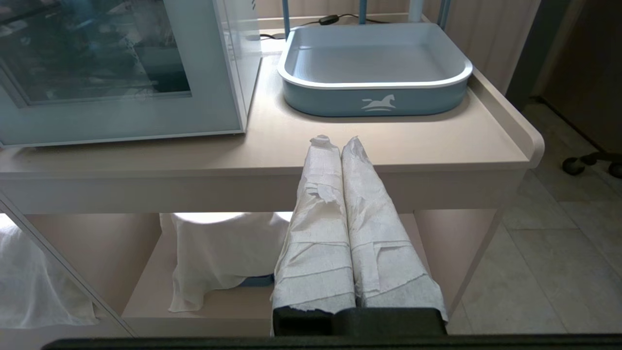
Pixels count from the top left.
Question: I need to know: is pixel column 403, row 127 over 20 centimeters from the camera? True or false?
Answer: True

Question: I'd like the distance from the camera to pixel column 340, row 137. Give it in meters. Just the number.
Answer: 0.496

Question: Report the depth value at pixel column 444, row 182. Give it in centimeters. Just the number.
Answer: 46.8

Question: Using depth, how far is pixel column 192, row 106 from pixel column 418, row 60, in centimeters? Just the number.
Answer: 51.7

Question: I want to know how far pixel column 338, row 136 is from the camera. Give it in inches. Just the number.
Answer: 19.7

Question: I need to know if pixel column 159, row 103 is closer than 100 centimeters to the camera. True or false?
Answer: True

